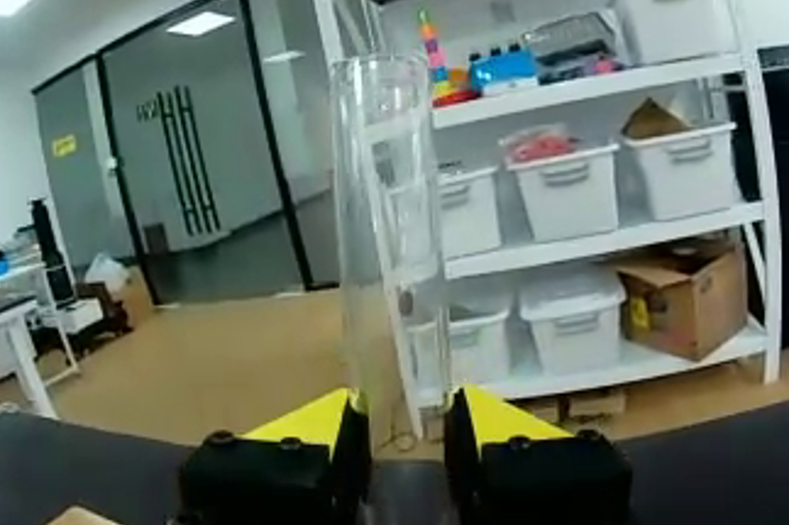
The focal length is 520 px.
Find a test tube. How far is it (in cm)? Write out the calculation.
Position in the image: (384, 142)
Opposite edges: (348, 373), (448, 367)
Span in the image = sqrt((448 - 348)**2 + (373 - 367)**2) = 100 px
True span ~ 2.0 cm
Depth = focal length * true span / span in the image = 520 * 2.0 / 100 = 10.4 cm
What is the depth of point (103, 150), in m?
3.792
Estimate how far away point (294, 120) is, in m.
3.362
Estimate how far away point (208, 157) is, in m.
3.573
